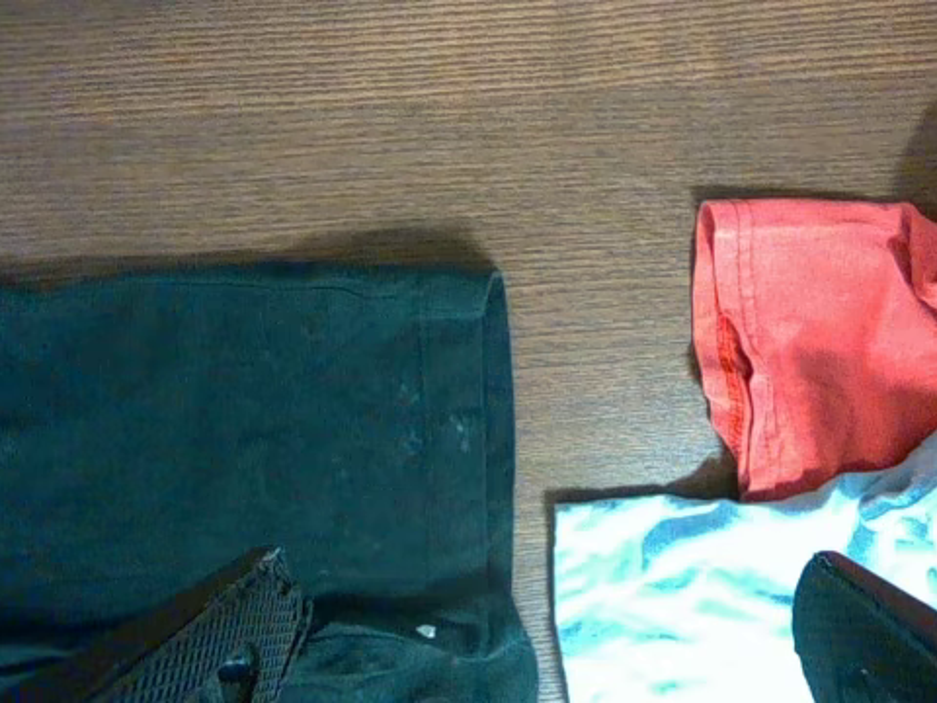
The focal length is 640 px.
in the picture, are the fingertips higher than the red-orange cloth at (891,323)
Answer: no
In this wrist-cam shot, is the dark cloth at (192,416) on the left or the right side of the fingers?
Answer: left
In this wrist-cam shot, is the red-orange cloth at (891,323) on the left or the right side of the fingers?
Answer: right
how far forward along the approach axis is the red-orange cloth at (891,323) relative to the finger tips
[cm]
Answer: 15.9 centimeters
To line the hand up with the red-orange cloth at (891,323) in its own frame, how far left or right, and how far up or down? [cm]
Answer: right: 13.5 centimeters, down: 2.3 centimeters
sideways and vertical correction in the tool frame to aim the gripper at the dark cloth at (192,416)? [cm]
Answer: left: 13.3 centimeters, down: 5.0 centimeters
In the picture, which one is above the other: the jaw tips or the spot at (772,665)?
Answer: the jaw tips
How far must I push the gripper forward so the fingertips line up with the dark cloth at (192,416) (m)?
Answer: 0.132 meters
